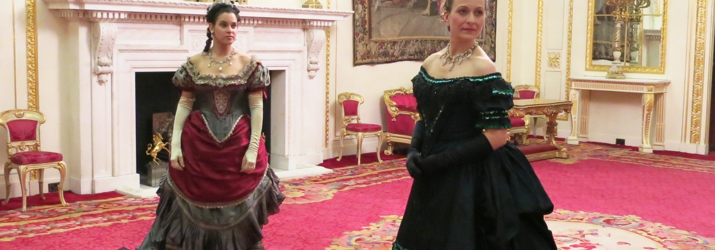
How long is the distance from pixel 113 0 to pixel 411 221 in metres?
4.17

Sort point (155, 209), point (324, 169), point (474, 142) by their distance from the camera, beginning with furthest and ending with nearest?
point (324, 169)
point (155, 209)
point (474, 142)

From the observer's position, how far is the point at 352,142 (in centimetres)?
891

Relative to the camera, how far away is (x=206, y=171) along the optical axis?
396cm

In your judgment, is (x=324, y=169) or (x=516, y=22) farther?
(x=516, y=22)

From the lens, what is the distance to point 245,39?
7.21 m

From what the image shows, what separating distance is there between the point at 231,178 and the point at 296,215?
178 centimetres

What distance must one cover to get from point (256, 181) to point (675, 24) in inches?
275

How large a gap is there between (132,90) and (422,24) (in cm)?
398

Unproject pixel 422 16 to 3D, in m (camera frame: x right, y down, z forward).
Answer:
(0.77, -1.29, 9.39)

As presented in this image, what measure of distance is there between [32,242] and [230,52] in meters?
1.89

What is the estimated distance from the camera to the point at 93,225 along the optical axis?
533 centimetres

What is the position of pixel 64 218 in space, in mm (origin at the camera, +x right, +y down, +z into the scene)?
(-2063, 661, 5531)

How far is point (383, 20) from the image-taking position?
891 centimetres

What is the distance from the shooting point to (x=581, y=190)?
6.86 m

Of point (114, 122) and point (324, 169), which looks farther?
point (324, 169)

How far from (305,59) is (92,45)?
2244 millimetres

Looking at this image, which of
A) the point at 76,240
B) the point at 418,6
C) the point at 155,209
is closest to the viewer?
the point at 76,240

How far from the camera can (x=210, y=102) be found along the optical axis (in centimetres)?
408

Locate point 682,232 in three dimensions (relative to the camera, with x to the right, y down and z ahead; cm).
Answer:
(220, 73, 532)

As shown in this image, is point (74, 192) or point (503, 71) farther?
point (503, 71)

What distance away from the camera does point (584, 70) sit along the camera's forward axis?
33.9ft

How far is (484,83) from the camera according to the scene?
2.62 m
